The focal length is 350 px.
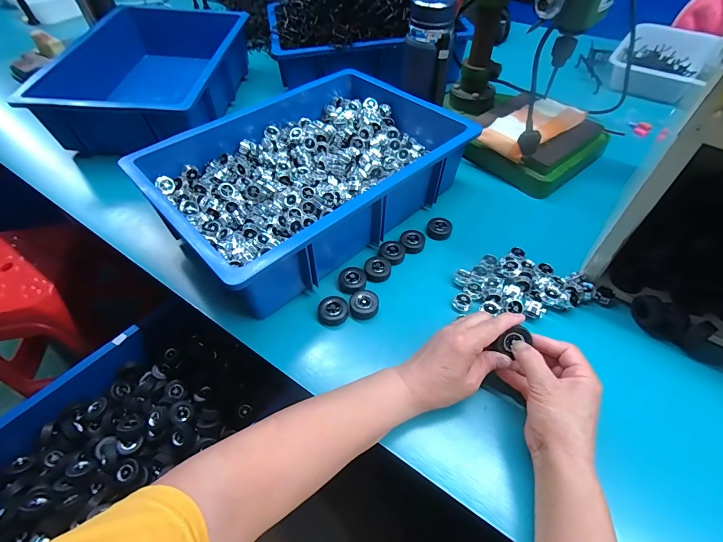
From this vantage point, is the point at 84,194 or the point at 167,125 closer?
the point at 167,125

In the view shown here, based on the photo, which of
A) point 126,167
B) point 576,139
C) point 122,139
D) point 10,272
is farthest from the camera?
point 10,272

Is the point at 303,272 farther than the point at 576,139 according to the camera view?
No

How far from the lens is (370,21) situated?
0.799 meters

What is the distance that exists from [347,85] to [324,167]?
0.738ft

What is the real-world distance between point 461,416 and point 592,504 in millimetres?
130

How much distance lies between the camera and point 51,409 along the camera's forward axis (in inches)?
23.37

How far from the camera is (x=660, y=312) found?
0.432 m

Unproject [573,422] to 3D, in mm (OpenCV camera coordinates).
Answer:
(184, 131, 304)

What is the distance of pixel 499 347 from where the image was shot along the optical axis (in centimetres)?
37.7

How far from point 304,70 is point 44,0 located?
134.0 centimetres

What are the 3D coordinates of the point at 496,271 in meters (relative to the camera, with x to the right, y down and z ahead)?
(0.189, 0.000, 0.491)

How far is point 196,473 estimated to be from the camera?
0.287 meters

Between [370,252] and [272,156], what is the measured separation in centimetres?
24.8

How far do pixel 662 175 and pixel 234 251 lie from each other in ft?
1.652

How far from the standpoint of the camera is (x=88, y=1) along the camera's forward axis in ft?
3.384

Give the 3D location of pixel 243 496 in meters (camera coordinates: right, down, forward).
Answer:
(-0.094, 0.180, 0.282)

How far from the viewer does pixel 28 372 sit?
47.85 inches

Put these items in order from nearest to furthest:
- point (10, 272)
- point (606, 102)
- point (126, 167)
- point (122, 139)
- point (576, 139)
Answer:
point (126, 167) < point (576, 139) < point (122, 139) < point (606, 102) < point (10, 272)

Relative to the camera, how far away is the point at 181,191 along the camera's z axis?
0.556 metres

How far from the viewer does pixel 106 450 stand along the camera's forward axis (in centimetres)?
56.1

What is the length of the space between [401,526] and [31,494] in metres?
0.557

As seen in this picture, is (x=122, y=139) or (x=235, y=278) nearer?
(x=235, y=278)
